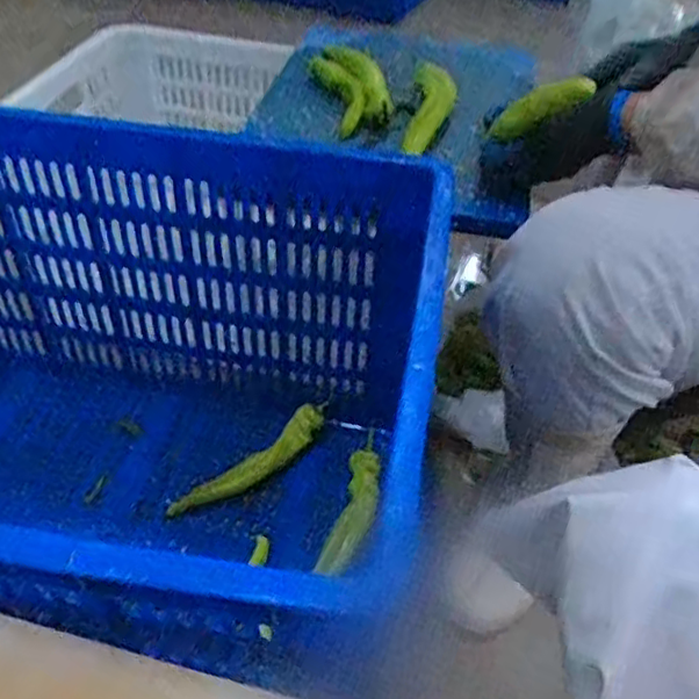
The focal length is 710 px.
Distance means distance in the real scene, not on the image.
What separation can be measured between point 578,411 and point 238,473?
1.417 ft

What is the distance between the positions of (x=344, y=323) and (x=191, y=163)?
0.26 metres

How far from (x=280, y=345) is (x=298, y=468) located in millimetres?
158

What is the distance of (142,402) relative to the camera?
937 mm

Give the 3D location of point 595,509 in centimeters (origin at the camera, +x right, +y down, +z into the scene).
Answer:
(13.1, 8.5, 37.6)

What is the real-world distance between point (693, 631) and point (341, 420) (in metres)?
0.62

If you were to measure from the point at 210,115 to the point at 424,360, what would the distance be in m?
0.92

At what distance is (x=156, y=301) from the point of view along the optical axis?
86.1 centimetres

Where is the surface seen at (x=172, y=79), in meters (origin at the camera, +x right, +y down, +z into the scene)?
(-0.301, -0.459, 1.202)

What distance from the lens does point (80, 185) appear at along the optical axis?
30.31 inches

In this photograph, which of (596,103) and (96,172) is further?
(96,172)

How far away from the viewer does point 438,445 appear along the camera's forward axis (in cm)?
88.7

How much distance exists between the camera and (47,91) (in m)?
1.13

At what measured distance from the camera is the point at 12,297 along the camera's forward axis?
0.89m

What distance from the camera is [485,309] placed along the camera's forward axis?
0.58m

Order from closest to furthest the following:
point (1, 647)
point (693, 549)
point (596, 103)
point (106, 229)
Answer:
point (693, 549), point (1, 647), point (596, 103), point (106, 229)

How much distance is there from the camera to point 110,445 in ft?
2.99

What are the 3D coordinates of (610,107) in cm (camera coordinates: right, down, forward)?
(23.9, -22.2, 64.9)

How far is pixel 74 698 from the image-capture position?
379 mm

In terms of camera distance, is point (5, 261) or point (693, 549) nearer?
point (693, 549)

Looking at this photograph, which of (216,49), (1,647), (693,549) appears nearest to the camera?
(693,549)

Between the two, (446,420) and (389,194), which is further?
(446,420)

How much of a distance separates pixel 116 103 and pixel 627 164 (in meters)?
0.85
